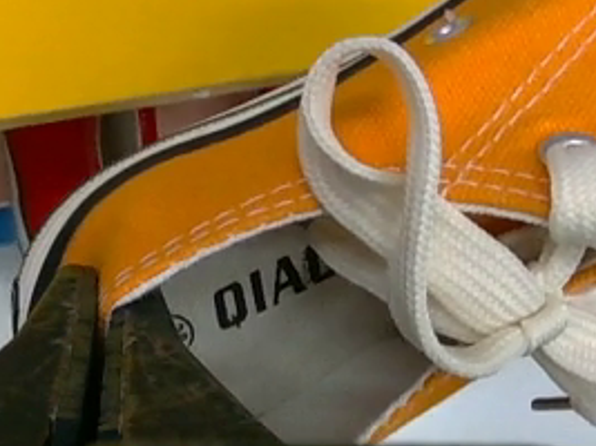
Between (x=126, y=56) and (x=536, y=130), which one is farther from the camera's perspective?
(x=126, y=56)

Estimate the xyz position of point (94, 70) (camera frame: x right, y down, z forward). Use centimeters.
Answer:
(-6.4, -4.8, 26.7)

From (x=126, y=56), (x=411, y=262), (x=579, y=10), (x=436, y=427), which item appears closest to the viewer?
(x=411, y=262)

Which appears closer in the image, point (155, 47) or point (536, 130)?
point (536, 130)

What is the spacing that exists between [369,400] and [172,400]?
6.4cm

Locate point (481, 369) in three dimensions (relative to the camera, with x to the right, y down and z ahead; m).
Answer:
(0.024, 0.020, 0.125)

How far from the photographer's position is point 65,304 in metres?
0.117

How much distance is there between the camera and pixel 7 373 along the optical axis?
9.2cm

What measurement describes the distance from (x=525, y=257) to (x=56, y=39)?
0.580 feet

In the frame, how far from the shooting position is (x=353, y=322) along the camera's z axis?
15.4cm

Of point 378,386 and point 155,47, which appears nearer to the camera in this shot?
point 378,386

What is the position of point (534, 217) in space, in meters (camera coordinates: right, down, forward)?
(0.033, -0.001, 0.134)

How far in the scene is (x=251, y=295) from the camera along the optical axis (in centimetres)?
15.3

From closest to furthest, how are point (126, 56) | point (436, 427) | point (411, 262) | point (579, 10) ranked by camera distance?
point (411, 262)
point (579, 10)
point (126, 56)
point (436, 427)

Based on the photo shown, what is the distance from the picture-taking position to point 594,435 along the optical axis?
25.00 inches

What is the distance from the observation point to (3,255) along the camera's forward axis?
512 mm

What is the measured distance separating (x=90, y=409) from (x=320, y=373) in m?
0.069

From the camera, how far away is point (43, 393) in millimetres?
88

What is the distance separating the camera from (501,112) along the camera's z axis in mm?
137

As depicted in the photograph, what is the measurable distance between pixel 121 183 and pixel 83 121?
203mm

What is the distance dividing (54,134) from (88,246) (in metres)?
0.211

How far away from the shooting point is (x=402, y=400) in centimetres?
14.1
